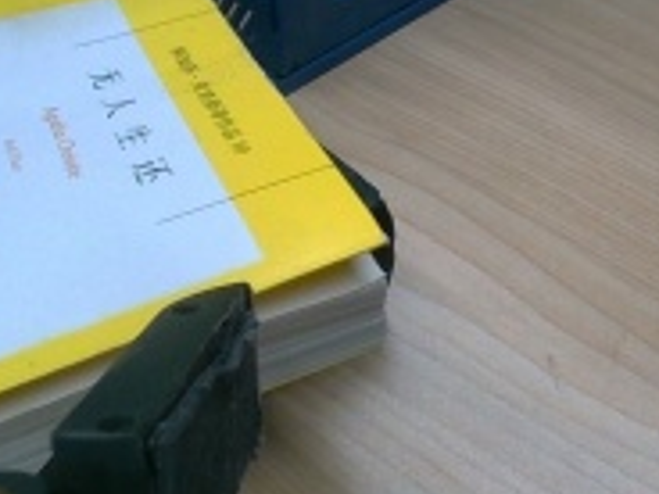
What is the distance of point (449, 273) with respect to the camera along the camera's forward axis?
210 mm

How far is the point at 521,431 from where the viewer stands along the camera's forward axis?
0.587 feet

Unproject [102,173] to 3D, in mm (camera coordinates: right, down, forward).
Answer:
(-42, -14, 154)

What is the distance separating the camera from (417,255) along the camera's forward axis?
215mm

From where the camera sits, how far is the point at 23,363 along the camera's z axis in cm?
12.7

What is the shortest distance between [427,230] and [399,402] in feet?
0.184

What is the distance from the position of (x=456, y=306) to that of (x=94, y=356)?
103 mm

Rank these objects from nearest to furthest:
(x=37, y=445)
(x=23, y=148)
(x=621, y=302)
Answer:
1. (x=37, y=445)
2. (x=23, y=148)
3. (x=621, y=302)

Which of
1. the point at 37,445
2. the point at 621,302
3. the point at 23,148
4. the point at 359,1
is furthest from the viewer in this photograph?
the point at 359,1

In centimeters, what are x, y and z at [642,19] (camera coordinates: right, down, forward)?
(12.0, -8.8, 28.8)

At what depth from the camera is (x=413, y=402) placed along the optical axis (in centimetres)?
18.5

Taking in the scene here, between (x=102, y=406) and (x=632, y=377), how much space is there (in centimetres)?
15.2

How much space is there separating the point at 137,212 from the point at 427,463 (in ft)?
0.276

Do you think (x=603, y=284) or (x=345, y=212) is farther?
(x=603, y=284)

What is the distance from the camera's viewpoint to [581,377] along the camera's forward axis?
18.8 cm

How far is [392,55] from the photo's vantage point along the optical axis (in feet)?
0.895

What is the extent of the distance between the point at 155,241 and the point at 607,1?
22.7cm

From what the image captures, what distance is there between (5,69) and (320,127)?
0.098m

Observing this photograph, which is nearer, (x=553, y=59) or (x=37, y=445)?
(x=37, y=445)

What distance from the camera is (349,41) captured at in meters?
0.268

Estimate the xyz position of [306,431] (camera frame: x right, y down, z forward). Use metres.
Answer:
(-0.005, 0.043, 0.181)

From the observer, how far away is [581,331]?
0.197m

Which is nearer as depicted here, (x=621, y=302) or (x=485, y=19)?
(x=621, y=302)
